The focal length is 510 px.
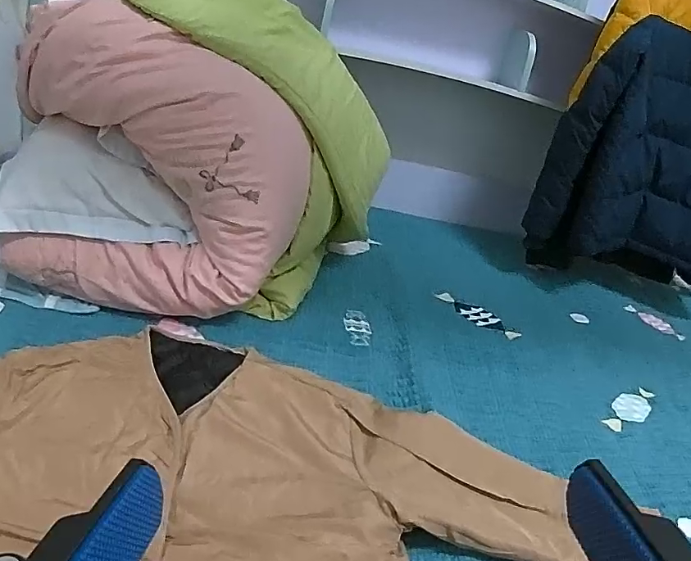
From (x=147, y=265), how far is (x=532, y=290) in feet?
2.576

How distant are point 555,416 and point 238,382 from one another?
17.91 inches

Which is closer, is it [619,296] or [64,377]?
[64,377]

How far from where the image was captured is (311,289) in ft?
2.893

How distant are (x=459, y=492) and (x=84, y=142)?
70.0 centimetres

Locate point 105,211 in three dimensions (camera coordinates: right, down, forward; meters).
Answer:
(-0.346, -0.104, 0.670)

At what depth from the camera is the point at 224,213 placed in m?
0.668

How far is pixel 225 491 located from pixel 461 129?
1.033 m

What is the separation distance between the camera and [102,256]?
66.6 cm

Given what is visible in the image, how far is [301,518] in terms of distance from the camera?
437mm

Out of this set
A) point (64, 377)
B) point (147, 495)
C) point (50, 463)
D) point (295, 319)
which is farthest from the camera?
point (295, 319)

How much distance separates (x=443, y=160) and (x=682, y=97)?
2.010 ft

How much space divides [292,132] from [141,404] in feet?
1.406

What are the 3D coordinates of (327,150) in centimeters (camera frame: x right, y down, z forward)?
(-2.8, -20.3, 77.0)

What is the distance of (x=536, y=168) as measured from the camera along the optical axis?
1.250 metres

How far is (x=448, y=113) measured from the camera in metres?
1.185

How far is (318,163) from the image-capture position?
77.1 cm

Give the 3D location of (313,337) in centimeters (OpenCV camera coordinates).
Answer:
(-4.8, 8.5, 75.1)

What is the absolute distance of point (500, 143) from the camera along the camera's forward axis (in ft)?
3.996

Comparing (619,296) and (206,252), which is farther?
(619,296)

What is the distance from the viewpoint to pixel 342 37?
108.0 centimetres

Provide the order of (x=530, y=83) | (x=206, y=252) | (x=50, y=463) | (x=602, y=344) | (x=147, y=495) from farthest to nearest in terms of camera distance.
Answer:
(x=530, y=83), (x=602, y=344), (x=206, y=252), (x=50, y=463), (x=147, y=495)

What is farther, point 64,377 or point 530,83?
point 530,83
